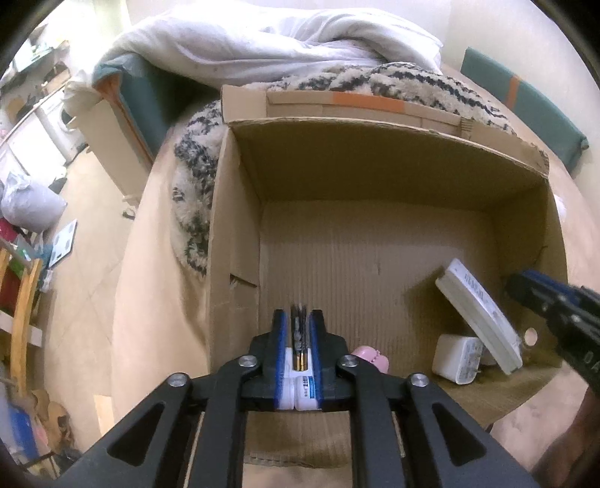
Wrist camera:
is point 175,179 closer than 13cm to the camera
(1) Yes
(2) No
(2) No
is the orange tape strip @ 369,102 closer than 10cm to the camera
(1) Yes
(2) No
(2) No
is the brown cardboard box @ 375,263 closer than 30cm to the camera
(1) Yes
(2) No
(1) Yes
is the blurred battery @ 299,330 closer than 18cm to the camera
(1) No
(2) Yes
(2) Yes
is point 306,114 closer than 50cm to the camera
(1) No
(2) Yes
(2) Yes
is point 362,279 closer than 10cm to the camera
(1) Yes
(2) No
(2) No
